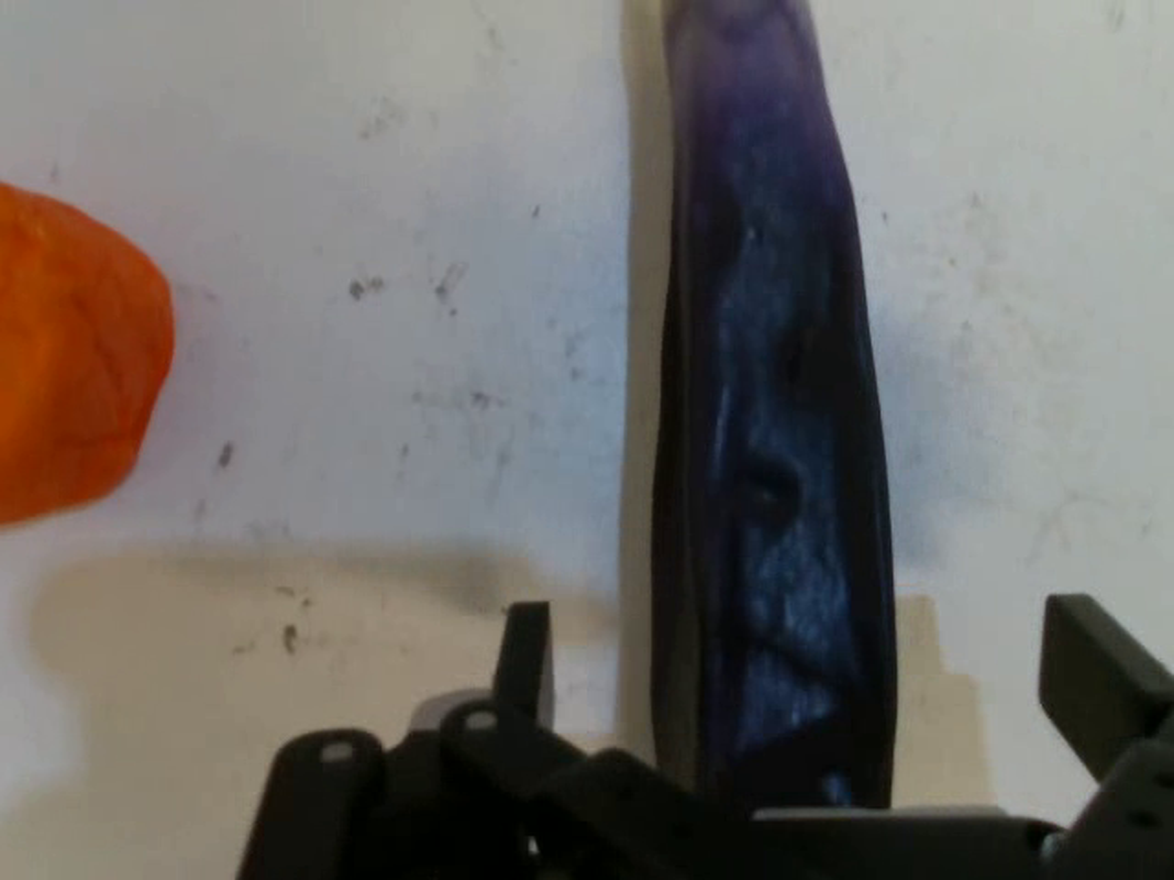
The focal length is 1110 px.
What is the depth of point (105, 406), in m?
0.183
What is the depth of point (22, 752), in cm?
20.8
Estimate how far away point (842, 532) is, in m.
0.189
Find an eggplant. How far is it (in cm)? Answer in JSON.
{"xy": [773, 545], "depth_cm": 18.7}
